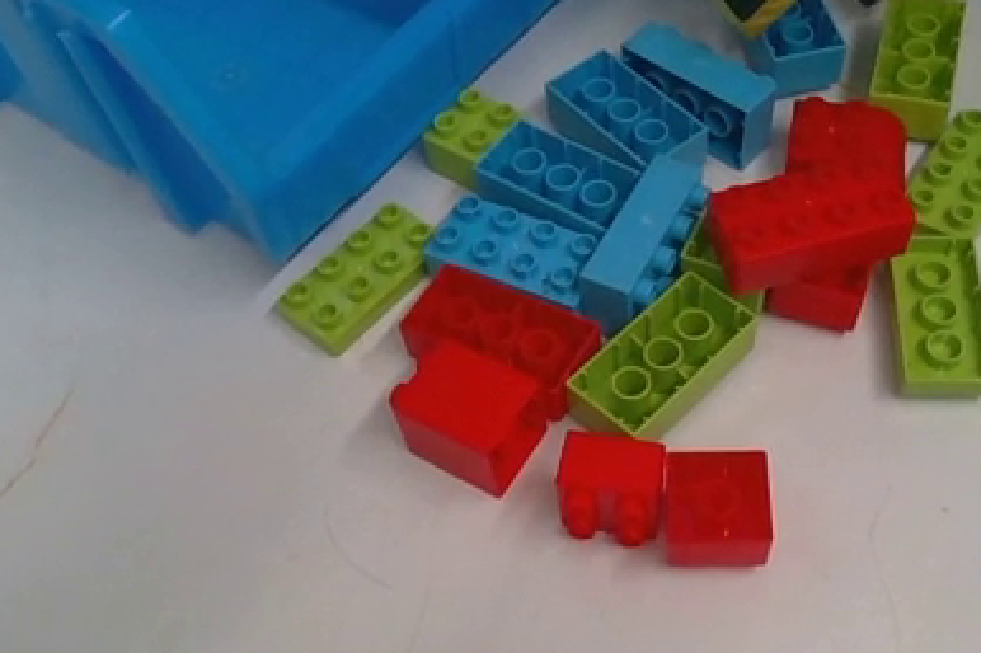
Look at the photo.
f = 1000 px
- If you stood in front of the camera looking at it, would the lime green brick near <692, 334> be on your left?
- yes
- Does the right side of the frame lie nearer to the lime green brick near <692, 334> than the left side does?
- yes
